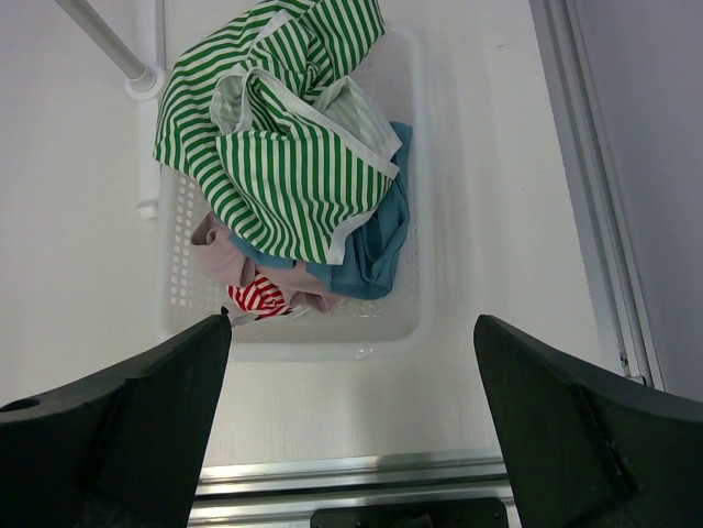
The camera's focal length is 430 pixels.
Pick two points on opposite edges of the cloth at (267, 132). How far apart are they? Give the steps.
Actual size ≈ 21.3 cm
Endpoints: (157, 132), (389, 132)
Size in pixels = 389 − 157 = 232 px
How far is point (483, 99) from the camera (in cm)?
53.9
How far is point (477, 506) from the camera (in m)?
0.434
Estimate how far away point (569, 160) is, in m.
0.531
